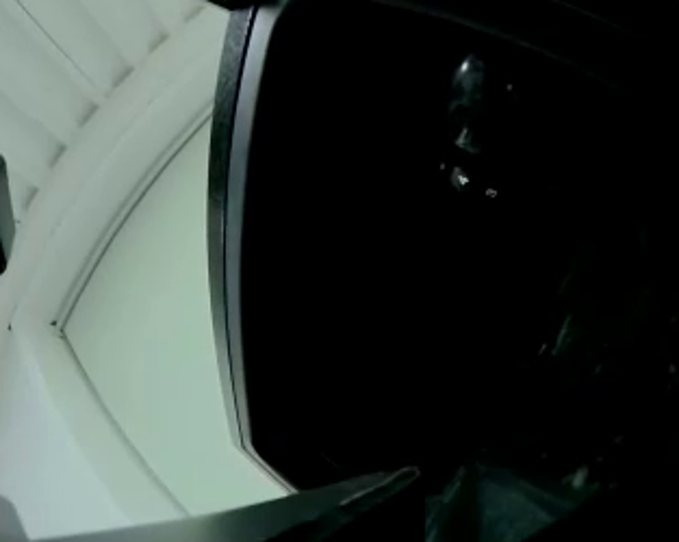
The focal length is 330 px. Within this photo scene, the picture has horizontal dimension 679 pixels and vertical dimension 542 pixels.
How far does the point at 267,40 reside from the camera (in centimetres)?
10.3

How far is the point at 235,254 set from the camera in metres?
0.152

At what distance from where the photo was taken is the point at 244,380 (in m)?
0.199

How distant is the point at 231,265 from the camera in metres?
0.157

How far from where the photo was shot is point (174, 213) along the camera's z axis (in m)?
1.236
